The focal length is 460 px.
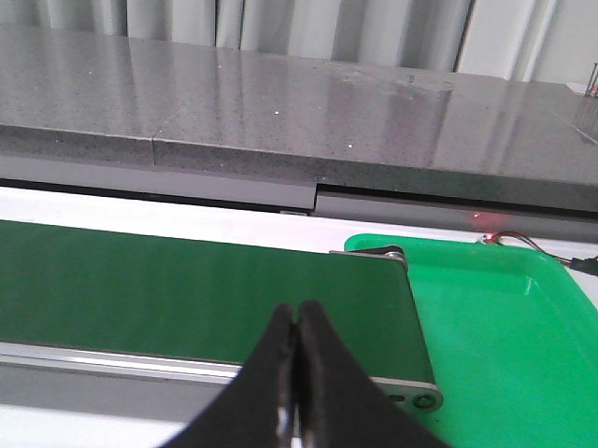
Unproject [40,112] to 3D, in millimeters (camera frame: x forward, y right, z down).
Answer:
(642, -353, -139)

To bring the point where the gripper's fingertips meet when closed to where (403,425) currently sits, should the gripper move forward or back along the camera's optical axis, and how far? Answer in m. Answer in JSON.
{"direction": "back", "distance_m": 0.053}

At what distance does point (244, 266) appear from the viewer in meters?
0.431

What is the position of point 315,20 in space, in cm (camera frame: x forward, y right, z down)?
(109.9, 4.6, -45.9)

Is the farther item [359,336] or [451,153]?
[451,153]

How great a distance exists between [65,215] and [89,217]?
3.0cm

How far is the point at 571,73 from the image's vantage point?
3.753 feet

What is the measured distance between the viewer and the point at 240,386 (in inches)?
2.99

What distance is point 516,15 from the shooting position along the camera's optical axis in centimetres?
108.2

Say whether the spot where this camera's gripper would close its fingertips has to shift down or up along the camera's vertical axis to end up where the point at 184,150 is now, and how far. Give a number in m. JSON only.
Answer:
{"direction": "up", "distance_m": 0.114}

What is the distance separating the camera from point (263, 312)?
1.248 feet

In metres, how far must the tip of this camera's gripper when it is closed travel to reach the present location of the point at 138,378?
0.262

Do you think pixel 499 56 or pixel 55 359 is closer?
pixel 55 359

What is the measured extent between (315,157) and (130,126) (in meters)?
0.256

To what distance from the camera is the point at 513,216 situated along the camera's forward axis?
0.644 m

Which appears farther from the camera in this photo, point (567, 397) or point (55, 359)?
point (567, 397)

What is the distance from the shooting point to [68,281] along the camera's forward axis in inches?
15.30

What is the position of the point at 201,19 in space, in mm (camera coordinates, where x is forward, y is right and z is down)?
(1088, -222, -456)

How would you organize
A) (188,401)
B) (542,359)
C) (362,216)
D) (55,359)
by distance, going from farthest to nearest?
1. (362,216)
2. (542,359)
3. (188,401)
4. (55,359)

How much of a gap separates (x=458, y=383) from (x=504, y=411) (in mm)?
41

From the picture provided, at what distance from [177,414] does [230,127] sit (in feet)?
1.364

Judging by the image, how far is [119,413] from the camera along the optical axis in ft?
1.178

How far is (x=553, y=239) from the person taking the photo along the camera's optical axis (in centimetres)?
65.7

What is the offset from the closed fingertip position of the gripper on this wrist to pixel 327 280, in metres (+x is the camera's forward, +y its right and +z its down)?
(0.307, 0.026, 0.030)

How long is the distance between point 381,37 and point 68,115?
0.777 metres

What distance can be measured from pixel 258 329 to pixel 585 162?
0.574 metres

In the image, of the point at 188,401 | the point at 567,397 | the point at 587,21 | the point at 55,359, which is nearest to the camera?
the point at 55,359
